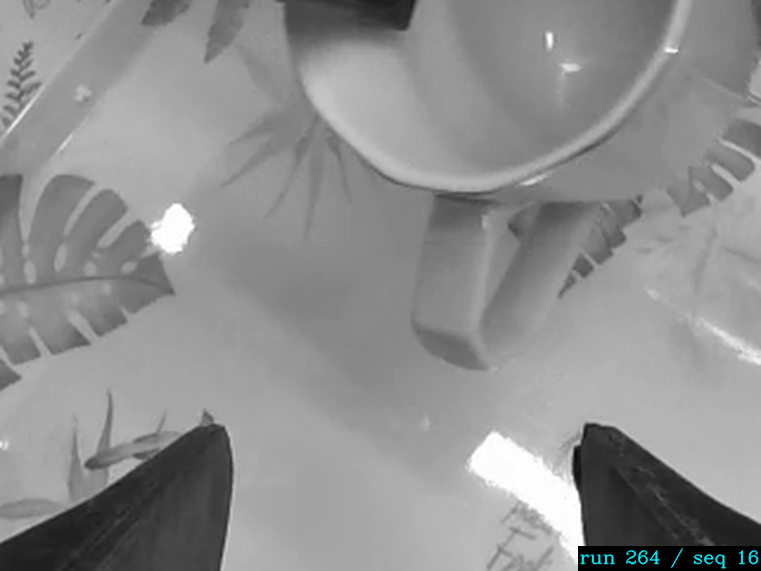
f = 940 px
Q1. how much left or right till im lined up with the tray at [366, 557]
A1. 13 mm left

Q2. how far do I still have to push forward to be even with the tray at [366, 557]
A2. 55 mm

